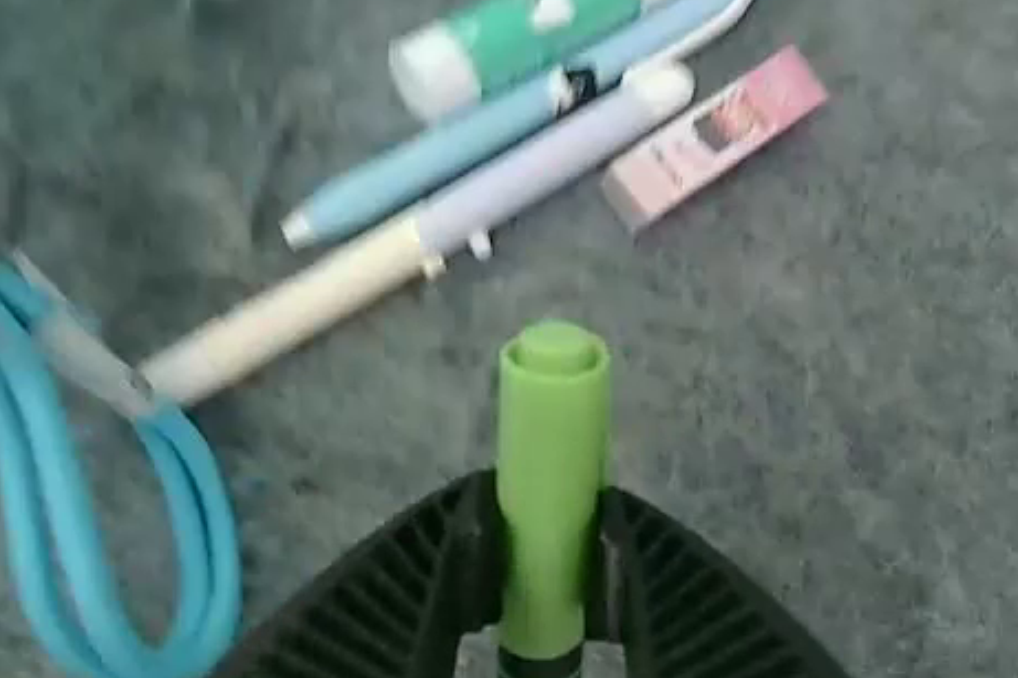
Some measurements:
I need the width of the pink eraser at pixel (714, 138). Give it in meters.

0.017 meters or so.

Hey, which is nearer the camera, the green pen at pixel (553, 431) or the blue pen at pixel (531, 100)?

Should be the green pen.

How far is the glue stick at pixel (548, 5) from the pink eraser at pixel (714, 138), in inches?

Looks like 1.9 inches.

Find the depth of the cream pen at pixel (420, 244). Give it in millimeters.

Approximately 217 millimeters.

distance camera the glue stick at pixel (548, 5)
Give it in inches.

Looks like 9.0 inches.

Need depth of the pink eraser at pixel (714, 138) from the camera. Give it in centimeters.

Depth: 23.5 centimeters.

